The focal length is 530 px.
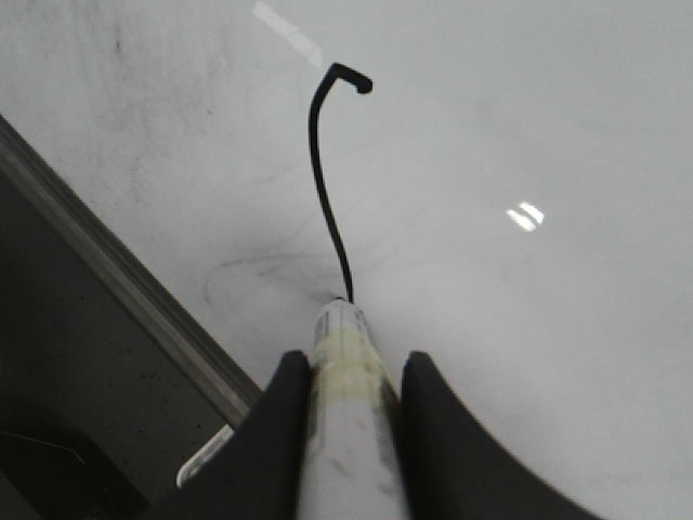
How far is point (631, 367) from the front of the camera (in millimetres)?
152

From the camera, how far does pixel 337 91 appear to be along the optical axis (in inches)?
6.90

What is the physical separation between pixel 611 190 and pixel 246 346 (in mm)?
136

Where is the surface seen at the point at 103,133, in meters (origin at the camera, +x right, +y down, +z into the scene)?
(-0.100, -0.046, 0.216)

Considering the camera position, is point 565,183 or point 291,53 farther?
point 291,53

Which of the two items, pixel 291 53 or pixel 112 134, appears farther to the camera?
pixel 112 134

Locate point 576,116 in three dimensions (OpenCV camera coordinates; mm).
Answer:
(63, -37, 149)

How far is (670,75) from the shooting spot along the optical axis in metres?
0.139

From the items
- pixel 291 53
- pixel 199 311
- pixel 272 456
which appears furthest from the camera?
pixel 199 311

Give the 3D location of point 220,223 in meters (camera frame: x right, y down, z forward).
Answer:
(-0.049, -0.009, 0.201)

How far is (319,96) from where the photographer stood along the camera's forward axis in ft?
0.584

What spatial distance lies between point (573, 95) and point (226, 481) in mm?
132

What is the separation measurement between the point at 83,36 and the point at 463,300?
7.07 inches

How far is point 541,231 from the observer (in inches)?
6.16

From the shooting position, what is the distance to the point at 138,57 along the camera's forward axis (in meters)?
0.204

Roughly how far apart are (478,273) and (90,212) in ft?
0.532

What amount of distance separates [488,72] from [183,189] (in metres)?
0.119

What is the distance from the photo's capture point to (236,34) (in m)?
0.187

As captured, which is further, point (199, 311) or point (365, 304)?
point (199, 311)

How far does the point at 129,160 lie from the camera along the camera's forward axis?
213mm

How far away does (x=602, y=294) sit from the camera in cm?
15.2

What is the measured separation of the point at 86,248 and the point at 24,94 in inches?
2.86

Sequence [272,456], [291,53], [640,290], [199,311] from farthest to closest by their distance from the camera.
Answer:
[199,311] > [291,53] > [640,290] > [272,456]
